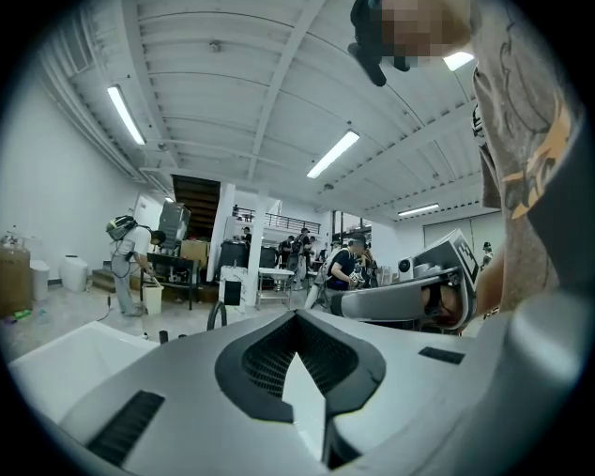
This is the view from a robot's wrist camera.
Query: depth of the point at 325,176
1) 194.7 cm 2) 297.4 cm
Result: 2
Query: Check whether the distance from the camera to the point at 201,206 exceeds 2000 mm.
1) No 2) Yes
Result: 2
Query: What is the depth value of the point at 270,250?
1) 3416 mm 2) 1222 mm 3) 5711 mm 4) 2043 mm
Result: 1
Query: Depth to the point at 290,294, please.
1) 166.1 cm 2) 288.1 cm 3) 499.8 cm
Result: 2
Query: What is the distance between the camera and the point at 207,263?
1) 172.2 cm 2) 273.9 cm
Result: 2
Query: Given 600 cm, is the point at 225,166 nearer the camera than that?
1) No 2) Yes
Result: 2
